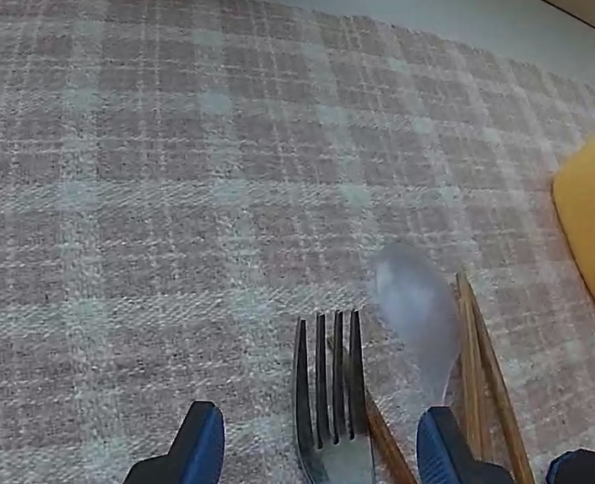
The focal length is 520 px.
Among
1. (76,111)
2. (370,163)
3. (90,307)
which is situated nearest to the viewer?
(90,307)

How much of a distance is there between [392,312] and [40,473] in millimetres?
121

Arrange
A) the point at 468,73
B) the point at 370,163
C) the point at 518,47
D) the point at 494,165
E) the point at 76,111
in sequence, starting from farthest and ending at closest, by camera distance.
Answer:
the point at 518,47, the point at 468,73, the point at 494,165, the point at 370,163, the point at 76,111

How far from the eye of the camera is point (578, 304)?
0.220 meters

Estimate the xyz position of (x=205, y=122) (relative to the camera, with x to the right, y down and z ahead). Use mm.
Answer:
(-33, -42, 180)

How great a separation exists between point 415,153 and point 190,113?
0.316 ft

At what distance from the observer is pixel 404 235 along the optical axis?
193 millimetres

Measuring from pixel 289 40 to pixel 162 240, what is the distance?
0.387 feet

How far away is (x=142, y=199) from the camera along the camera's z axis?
0.156 m

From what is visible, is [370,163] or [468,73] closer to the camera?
[370,163]

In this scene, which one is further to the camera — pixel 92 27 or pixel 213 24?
pixel 213 24

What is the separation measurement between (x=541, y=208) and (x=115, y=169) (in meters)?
0.198

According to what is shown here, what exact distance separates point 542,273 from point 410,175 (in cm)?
7.7

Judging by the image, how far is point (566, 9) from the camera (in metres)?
0.436

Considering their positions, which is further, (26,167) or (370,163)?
(370,163)

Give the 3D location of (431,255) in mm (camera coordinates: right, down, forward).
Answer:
(51, 5, 193)

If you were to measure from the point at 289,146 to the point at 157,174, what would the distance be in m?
0.051

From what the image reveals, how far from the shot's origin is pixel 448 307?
185 millimetres

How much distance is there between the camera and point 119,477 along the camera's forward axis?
116 millimetres

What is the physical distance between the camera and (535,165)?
256 mm

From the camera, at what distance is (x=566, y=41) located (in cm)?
39.1

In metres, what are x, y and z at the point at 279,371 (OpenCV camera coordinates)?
(-0.005, 0.037, 0.148)

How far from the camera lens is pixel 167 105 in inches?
6.96
